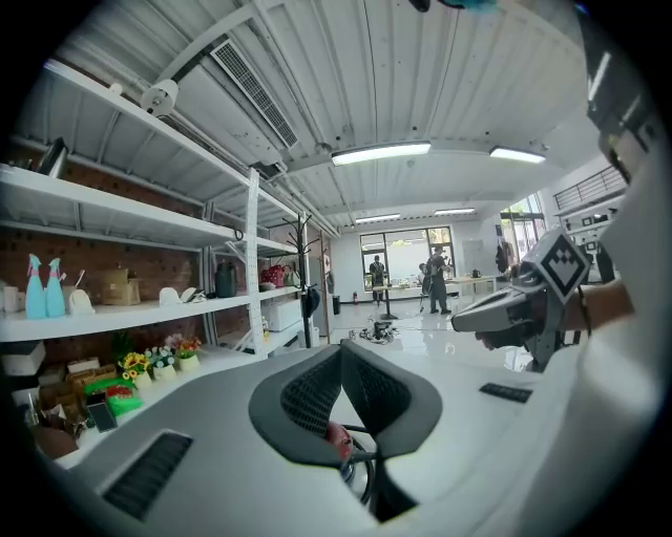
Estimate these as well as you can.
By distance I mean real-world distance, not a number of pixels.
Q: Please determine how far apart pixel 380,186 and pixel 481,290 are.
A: 5.07 metres
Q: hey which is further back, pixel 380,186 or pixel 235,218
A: pixel 380,186
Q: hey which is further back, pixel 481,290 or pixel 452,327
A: pixel 481,290
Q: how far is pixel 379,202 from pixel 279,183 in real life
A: 2.49 metres
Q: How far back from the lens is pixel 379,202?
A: 3.68 metres
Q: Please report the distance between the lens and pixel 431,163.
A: 2.24 metres
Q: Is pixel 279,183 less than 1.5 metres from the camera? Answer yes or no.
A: no
